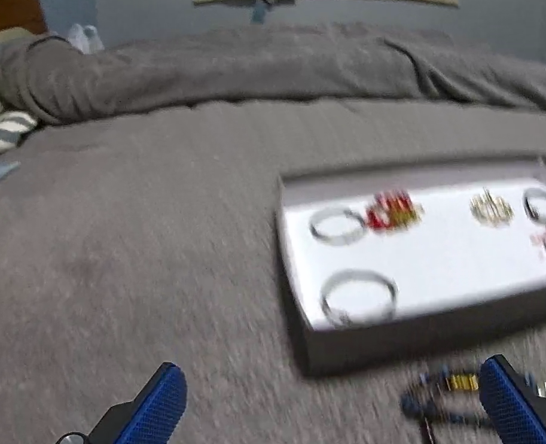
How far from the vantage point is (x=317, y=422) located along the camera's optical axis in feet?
0.506

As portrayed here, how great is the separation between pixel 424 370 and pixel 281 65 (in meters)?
0.683

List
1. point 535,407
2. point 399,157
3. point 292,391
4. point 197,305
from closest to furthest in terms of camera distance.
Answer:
point 535,407, point 292,391, point 197,305, point 399,157

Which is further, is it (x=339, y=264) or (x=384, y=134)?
(x=384, y=134)

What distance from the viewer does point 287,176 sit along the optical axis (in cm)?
32.7

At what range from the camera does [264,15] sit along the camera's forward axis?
78.28 inches

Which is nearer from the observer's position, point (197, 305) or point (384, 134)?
point (197, 305)

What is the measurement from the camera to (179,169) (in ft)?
1.472

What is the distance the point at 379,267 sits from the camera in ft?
0.819

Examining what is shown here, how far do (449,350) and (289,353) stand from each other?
0.293ft

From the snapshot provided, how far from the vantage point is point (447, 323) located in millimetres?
166

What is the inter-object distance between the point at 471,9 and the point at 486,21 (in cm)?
13.3

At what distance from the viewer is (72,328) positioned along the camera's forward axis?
0.741 feet

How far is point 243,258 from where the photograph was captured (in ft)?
0.901

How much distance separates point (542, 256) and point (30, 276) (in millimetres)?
440

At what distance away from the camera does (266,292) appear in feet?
0.786

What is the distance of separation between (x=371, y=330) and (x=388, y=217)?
0.498 ft

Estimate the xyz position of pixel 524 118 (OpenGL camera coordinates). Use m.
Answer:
(0.483, 0.221, -0.586)

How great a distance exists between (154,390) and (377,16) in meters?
2.381

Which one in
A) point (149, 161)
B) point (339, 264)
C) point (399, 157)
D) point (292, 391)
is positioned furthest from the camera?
point (149, 161)

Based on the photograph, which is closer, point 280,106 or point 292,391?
point 292,391

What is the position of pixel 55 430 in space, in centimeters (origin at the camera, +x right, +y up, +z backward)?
(-12.6, -10.7, -15.4)

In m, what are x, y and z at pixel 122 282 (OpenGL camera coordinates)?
(-0.117, -0.043, -0.265)
